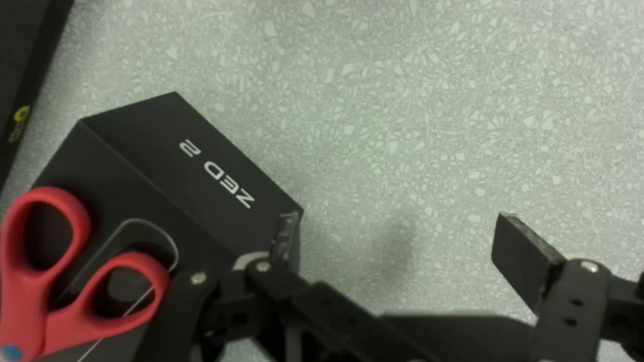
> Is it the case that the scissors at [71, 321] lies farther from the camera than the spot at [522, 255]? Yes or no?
Yes.
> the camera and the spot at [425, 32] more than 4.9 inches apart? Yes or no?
Yes.
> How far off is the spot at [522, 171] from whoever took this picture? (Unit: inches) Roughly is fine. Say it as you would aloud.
Eight inches.
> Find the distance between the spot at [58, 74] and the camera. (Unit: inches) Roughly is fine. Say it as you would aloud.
Eight inches.
